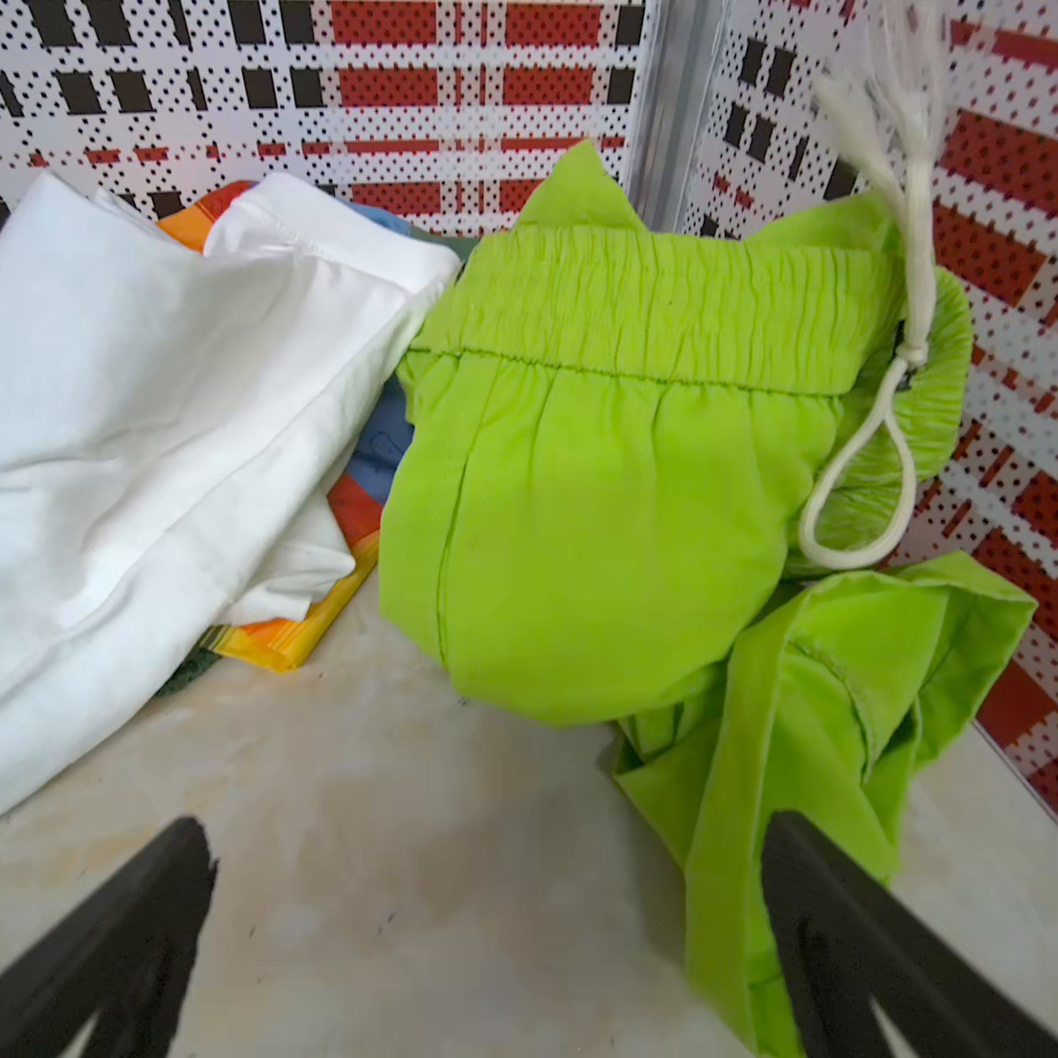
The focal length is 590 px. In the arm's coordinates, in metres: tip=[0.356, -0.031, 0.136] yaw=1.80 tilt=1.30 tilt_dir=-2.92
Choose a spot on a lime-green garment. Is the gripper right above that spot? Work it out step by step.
Lime-green garment: pixel (598, 512)
Where the gripper would land: (473, 1021)
Gap right in the picture ≈ 0.035 m
Gap up in the picture ≈ 0.104 m
Picture right, in the arm's axes = (cos(yaw), sin(yaw)) = (cos(1.80), sin(1.80)) = (-0.227, 0.974)
Picture up, in the arm's axes = (-sin(yaw), cos(yaw)) = (-0.974, -0.227)
Move = gap right × picture right + gap up × picture up = 0.035 × (-0.227, 0.974) + 0.104 × (-0.974, -0.227) = (-0.109, 0.010) m
New position = tip + move = (0.356, -0.031) + (-0.109, 0.010) = (0.247, -0.021) m
Distance to move = √((-0.109)² + 0.010²) = 0.109 m
Lined up (within 0.02 m)? 0.109 ≥ 0.02, so no
